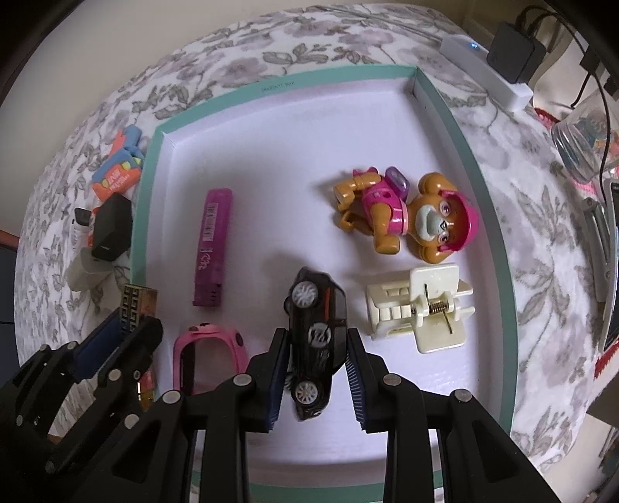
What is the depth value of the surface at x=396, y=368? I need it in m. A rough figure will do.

0.13 m

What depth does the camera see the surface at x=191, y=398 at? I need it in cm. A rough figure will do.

7 cm

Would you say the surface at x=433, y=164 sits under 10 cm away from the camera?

no

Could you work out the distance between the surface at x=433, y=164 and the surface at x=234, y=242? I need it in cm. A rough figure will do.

15 cm

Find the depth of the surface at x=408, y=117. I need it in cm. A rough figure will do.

15 cm

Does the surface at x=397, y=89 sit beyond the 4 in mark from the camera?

yes

